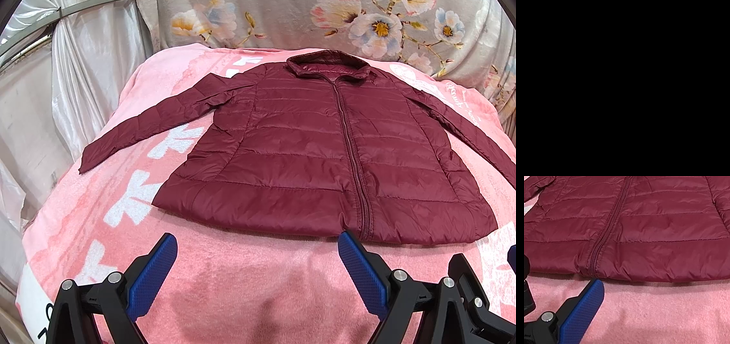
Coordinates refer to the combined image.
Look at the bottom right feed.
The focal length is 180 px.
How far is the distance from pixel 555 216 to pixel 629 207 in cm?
15.5

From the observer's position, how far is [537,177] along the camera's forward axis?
507mm

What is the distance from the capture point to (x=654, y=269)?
8.18 inches

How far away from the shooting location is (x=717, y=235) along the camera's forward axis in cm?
22.6

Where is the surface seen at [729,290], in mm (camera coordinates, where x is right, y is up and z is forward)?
(123, -43, 195)

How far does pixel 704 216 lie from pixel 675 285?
122mm

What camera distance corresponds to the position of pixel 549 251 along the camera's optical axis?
26.0 centimetres

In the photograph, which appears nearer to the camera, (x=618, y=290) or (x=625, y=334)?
(x=625, y=334)

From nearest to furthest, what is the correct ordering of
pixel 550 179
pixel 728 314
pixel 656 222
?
pixel 728 314 → pixel 656 222 → pixel 550 179

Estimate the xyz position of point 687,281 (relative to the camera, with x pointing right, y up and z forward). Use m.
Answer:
(0.069, -0.027, 0.200)

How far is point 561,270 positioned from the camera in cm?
23.4

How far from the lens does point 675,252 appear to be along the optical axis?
0.714 ft

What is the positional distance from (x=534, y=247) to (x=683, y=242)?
24.1 cm

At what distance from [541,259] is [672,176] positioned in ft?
1.008

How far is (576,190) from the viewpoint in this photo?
1.281 ft

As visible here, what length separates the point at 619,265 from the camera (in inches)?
8.62

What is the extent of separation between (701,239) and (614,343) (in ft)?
0.572

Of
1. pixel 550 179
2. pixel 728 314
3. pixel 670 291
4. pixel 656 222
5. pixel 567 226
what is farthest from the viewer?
pixel 550 179

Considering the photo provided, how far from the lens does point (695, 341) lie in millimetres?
170

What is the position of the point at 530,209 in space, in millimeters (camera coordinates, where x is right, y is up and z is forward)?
(-255, 108, 400)

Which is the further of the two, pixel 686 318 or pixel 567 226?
pixel 567 226

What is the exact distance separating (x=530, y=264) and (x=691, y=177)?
35.4cm

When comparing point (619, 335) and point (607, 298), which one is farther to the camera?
point (607, 298)
